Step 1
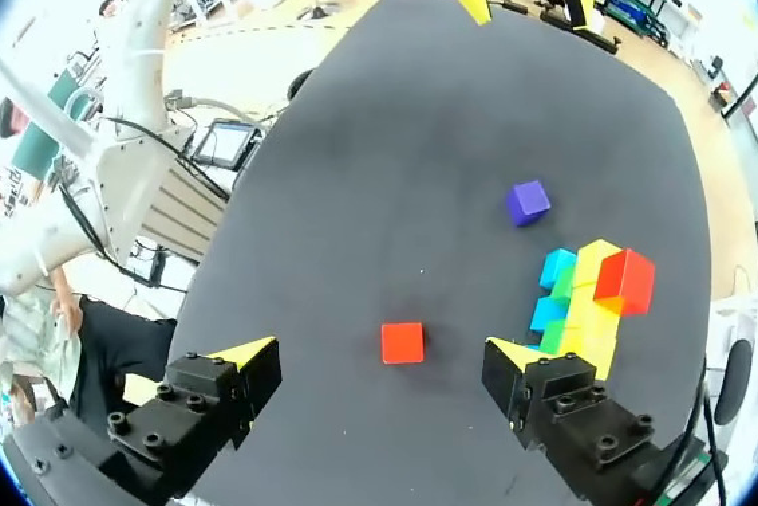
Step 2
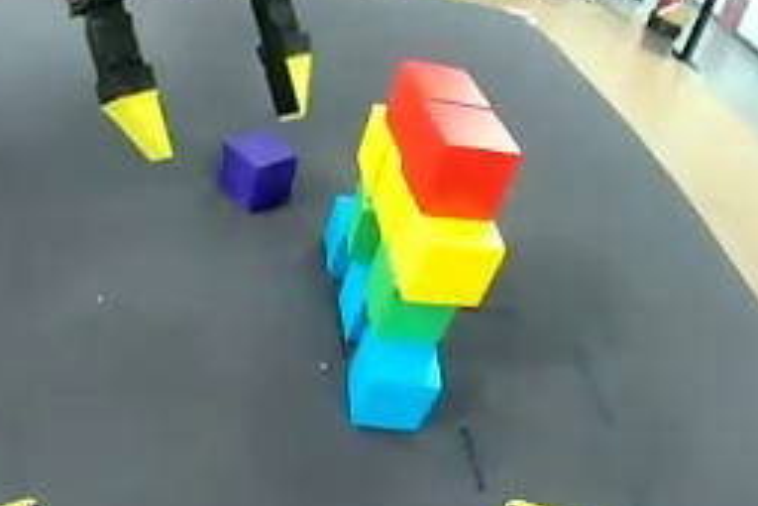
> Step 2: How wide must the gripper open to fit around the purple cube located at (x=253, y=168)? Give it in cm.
4.3 centimetres
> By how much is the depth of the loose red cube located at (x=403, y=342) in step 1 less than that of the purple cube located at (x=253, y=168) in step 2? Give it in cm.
12.2 centimetres
